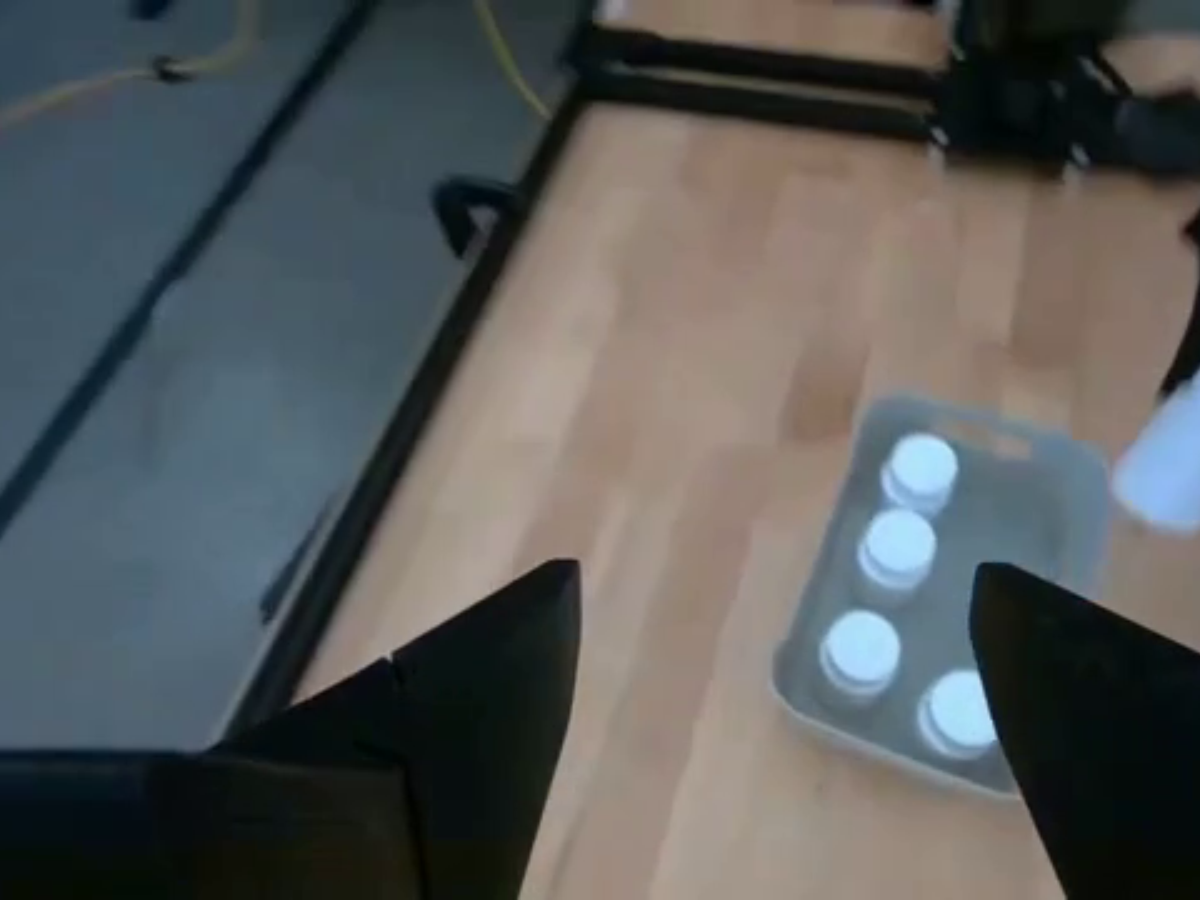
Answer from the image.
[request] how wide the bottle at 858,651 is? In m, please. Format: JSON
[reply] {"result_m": 0.039}
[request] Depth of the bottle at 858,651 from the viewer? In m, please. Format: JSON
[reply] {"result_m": 0.412}
